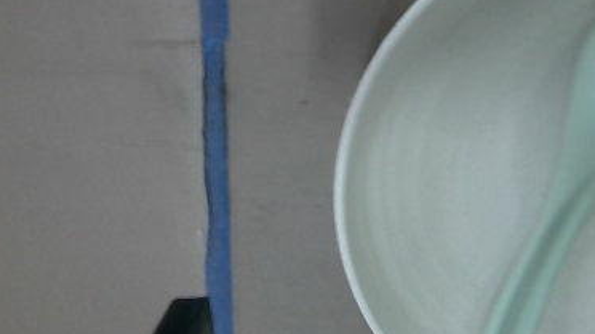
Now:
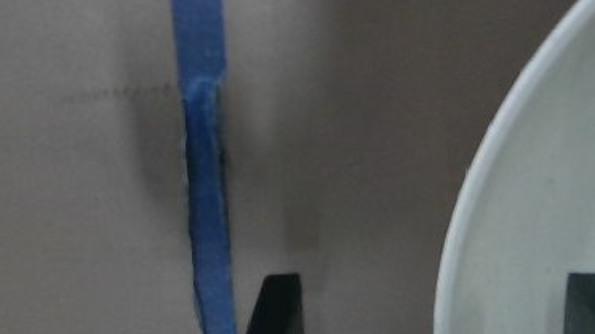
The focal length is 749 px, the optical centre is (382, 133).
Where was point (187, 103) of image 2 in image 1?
[205, 53]
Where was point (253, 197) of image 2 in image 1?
[241, 115]
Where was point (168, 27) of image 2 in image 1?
[196, 7]
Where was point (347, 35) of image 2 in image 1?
[301, 20]
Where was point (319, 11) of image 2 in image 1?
[284, 4]
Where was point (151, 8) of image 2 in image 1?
out of view
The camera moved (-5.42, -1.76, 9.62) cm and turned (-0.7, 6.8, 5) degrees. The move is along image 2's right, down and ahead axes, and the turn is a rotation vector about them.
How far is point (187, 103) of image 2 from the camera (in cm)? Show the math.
Same point in image 1: (205, 53)
Lens distortion: small
Without the rotation = (205, 53) rotated by (0.7, -6.8, -5) degrees = (101, 61)
Disparity in x = 101 - 187 = -86 px
Pixels from centre = 101 - 382 = -281 px
Depth = (focal length * move right - pixels from centre * move ahead) / disparity = (749 * (-5.42) - (-281) * 9.62) / (-86) = (-4059.58 - (-2703.22)) / (-86) = -1356.36 / (-86) = 15.8 cm
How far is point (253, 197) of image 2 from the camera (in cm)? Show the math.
Same point in image 1: (241, 115)
Lens distortion: small
Without the rotation = (241, 115) rotated by (0.7, -6.8, -5) degrees = (145, 122)
Disparity in x = 145 - 253 = -108 px
Pixels from centre = 145 - 382 = -237 px
Depth = (focal length * move right - pixels from centre * move ahead) / disparity = (749 * (-5.42) - (-237) * 9.62) / (-108) = (-4059.58 - (-2279.94)) / (-108) = -1779.64 / (-108) = 16.5 cm
